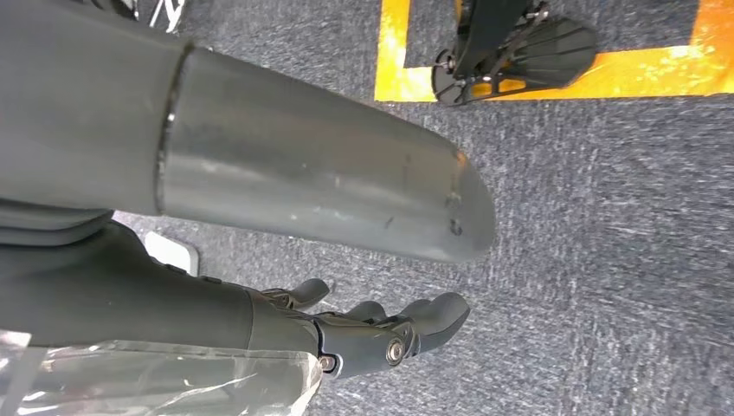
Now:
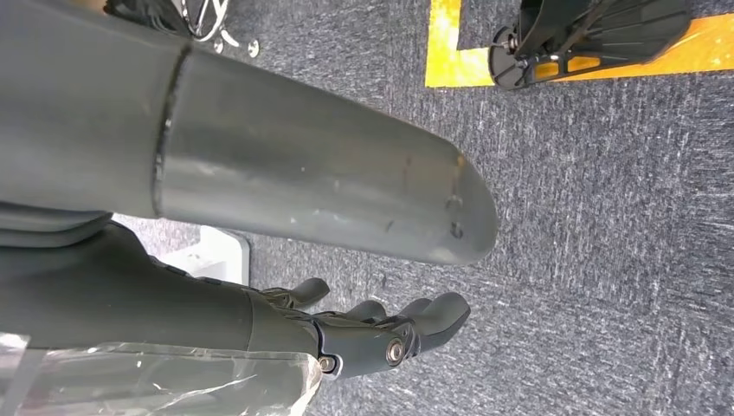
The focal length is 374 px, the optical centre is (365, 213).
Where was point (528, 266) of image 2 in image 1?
[467, 269]
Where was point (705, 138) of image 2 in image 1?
[610, 154]
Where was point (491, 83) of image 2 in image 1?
[433, 99]
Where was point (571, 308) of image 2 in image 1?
[504, 306]
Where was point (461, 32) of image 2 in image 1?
[408, 52]
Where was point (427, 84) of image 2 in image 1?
[376, 98]
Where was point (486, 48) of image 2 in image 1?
[429, 68]
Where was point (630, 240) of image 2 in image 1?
[552, 243]
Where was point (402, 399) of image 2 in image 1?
[351, 404]
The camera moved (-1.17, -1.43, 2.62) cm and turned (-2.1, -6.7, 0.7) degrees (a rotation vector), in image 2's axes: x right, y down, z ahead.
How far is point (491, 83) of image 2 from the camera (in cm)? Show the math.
Same point in image 1: (433, 99)
Lens distortion: small
Corrected for the turn = (433, 99) rotated by (2.1, 6.7, -0.7) degrees = (479, 79)
Shift in x = 479 - 491 = -12 px
Pixels from centre = 479 - 365 = 114 px
Depth = (focal length * move right - pixels from centre * move ahead) / shift = (374 * (-1.17) - 114 * 2.62) / (-12) = (-437.58 - 298.68) / (-12) = -736.26 / (-12) = 61.4 cm
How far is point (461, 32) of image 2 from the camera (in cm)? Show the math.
Same point in image 1: (408, 52)
Lens distortion: small
Corrected for the turn = (408, 52) rotated by (2.1, 6.7, -0.7) degrees = (452, 31)
Shift in x = 452 - 461 = -9 px, too small to triangulate
Estimated depth ~ 65.3 cm
